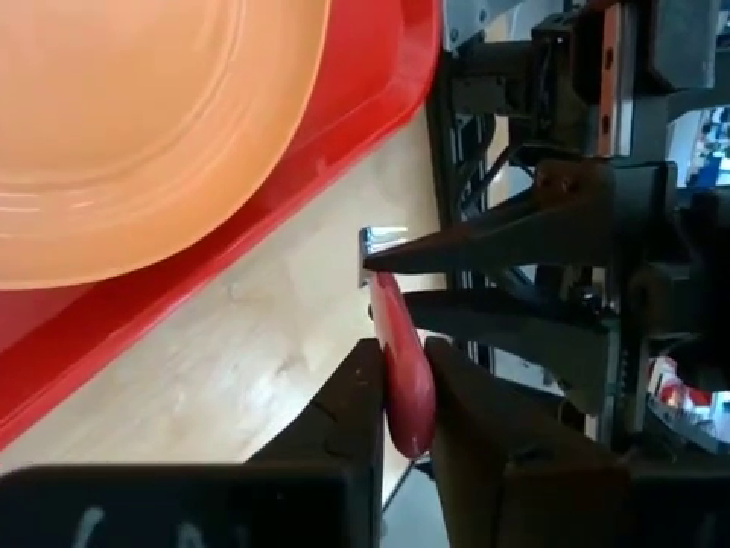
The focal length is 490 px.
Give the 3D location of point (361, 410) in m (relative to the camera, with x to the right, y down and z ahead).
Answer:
(-0.001, 0.020, 0.071)

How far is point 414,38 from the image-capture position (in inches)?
13.24

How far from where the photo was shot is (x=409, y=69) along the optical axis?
33.8 cm

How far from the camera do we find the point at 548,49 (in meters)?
0.349

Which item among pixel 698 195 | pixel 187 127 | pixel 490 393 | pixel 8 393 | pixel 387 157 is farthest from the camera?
pixel 387 157

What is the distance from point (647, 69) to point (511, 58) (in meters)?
0.222

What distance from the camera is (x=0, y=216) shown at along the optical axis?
15.0 centimetres

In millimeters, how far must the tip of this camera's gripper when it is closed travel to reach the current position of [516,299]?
75

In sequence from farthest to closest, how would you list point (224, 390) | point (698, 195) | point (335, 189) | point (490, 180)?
point (490, 180) → point (335, 189) → point (224, 390) → point (698, 195)

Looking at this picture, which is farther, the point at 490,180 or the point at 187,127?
the point at 490,180

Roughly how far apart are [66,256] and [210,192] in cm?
6.2

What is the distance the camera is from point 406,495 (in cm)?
53.2

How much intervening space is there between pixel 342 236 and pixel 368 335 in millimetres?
94

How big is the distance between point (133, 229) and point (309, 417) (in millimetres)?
141

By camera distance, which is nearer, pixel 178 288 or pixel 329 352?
pixel 178 288

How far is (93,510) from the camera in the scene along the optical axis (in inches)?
1.38

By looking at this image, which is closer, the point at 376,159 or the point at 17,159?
the point at 17,159

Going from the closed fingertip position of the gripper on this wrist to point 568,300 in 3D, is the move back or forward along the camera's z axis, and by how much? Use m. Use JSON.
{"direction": "forward", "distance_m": 0.065}

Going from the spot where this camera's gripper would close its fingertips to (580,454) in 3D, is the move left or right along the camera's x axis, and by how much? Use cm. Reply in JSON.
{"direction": "right", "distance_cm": 1.8}

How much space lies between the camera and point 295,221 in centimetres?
29.5

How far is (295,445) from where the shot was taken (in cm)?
6.1

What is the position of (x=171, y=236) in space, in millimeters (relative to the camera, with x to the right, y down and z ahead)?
(-75, -14, 188)

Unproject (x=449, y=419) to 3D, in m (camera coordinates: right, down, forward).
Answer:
(0.013, 0.023, 0.077)

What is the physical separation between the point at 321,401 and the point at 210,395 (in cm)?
21.4

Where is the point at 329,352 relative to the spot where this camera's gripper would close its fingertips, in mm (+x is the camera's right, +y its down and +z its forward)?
(-33, 36, 243)

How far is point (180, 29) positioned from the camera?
0.194m

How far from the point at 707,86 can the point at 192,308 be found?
226mm
